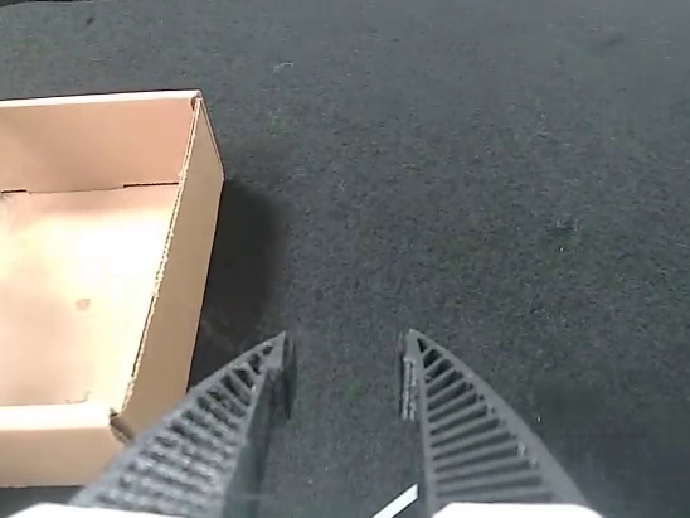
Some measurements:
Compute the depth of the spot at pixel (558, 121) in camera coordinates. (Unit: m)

Roughly 0.346m.

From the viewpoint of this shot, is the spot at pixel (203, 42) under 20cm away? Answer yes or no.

No

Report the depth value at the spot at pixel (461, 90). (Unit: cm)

Around 36.8cm.

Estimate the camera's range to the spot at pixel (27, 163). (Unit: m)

That's 0.320m.

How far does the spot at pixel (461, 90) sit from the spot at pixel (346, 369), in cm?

My estimate is 20.7cm.

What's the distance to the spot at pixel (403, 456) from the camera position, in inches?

9.2in from the camera.

